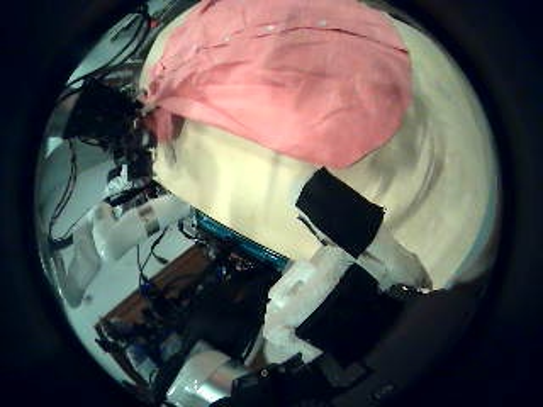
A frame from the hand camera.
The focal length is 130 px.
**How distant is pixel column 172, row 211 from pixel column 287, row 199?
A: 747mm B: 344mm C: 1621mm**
B

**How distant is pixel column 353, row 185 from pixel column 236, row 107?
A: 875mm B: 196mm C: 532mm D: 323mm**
B

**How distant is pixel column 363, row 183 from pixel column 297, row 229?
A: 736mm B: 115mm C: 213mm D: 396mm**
B

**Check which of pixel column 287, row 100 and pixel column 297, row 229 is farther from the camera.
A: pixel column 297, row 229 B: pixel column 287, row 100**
A

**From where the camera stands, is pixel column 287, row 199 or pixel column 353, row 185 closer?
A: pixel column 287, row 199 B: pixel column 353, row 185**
B

